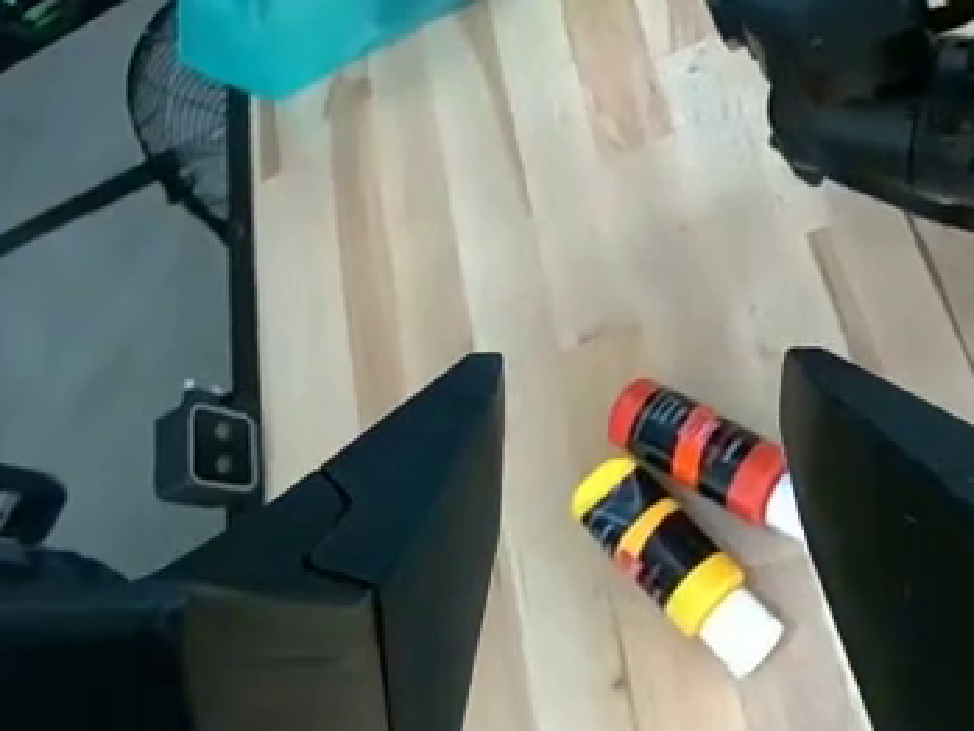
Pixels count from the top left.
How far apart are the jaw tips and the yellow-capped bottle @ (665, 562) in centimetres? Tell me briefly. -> 27.9 centimeters from the fingertips.
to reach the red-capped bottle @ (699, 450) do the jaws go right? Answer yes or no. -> yes
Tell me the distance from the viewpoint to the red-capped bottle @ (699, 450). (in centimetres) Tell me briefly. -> It's about 37.6 centimeters away.
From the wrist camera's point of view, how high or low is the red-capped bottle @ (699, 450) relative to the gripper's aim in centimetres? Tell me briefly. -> Target offset 15.6 centimeters down.
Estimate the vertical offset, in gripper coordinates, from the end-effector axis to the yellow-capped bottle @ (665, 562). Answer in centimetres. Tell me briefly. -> The gripper should go 19.2 centimeters down.
